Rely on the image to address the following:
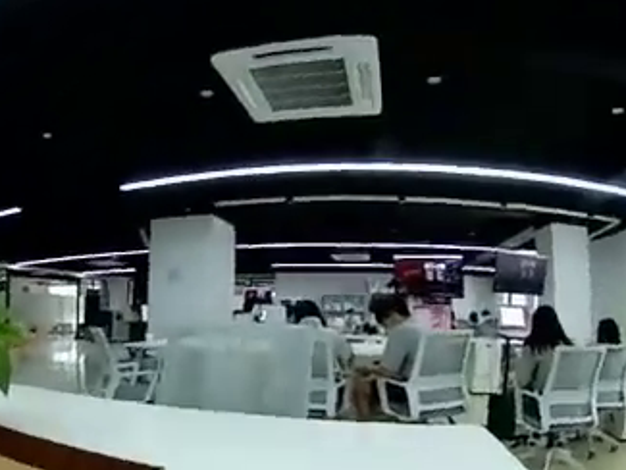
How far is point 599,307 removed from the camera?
5.118m

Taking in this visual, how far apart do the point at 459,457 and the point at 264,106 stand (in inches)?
102.60

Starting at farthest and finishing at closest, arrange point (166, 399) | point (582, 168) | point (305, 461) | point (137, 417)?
point (582, 168), point (166, 399), point (137, 417), point (305, 461)

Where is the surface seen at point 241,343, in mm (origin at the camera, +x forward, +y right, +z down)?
(1124, -203, 312)

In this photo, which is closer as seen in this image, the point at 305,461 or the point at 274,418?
the point at 305,461

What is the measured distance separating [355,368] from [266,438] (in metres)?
2.205

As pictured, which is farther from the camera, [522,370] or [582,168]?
[582,168]

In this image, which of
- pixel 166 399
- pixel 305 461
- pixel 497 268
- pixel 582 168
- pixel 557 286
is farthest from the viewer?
pixel 557 286

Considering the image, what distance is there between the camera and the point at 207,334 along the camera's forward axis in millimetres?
1148

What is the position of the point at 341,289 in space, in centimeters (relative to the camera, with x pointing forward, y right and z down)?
(493.4, 35.6, 66.2)

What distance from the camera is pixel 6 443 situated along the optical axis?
340 millimetres

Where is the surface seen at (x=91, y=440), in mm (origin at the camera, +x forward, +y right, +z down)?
(655, -448, 403)

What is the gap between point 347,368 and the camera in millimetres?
2935

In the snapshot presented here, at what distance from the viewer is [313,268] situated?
5018mm

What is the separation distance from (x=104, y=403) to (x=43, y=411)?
0.199m

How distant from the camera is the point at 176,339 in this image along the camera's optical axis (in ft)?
3.747

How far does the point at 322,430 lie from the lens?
0.861m

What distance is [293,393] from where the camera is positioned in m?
1.033

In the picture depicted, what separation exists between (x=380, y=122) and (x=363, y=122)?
0.148 m

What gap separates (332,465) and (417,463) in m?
0.162

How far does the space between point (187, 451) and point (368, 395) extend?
222.5 cm

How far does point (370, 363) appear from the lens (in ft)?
9.407

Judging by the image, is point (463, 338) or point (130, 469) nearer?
point (130, 469)
